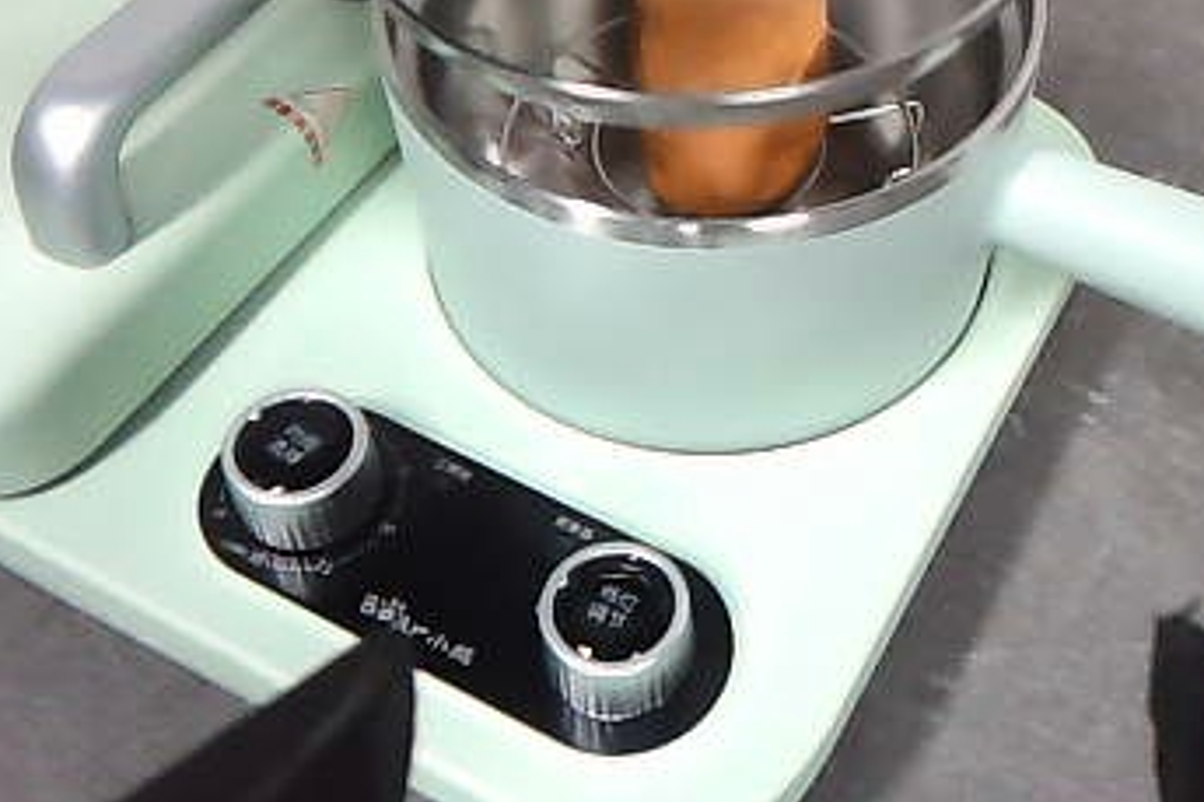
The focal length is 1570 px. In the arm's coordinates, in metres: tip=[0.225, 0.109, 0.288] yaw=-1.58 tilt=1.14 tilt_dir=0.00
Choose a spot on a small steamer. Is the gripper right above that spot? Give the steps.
Small steamer: at (701, 285)
Where the gripper would land: below the picture
Error right in the picture ≈ -0.021 m
Error up in the picture ≈ 0.170 m
Picture right, in the arm's axes = (cos(yaw), sin(yaw)) = (cos(-1.58), sin(-1.58)) = (-0.009, -1.000)
Picture up, in the arm's axes = (-sin(yaw), cos(yaw)) = (1.000, -0.009)
Move = error right × picture right + error up × picture up = -0.021 × (-0.009, -1.000) + 0.170 × (1.000, -0.009) = (0.170, 0.019) m
Target = tip + move = (0.225, 0.109) + (0.170, 0.019) = (0.395, 0.128) m
Length of the move = √(0.170² + 0.019²) = 0.171 m
Lined up (within 0.02 m)? 0.171 ≥ 0.02, so no
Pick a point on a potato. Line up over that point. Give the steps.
Potato: at (726, 40)
Where the gripper would land: below the picture
Error right in the picture ≈ -0.016 m
Error up in the picture ≈ 0.229 m
Picture right, in the arm's axes = (cos(yaw), sin(yaw)) = (cos(-1.58), sin(-1.58)) = (-0.009, -1.000)
Picture up, in the arm's axes = (-sin(yaw), cos(yaw)) = (1.000, -0.009)
Move = error right × picture right + error up × picture up = -0.016 × (-0.009, -1.000) + 0.229 × (1.000, -0.009) = (0.229, 0.014) m
Target = tip + move = (0.225, 0.109) + (0.229, 0.014) = (0.454, 0.123) m
Length of the move = √(0.229² + 0.014²) = 0.229 m
Lined up before the move (within 0.02 m)? 0.229 ≥ 0.02, so no
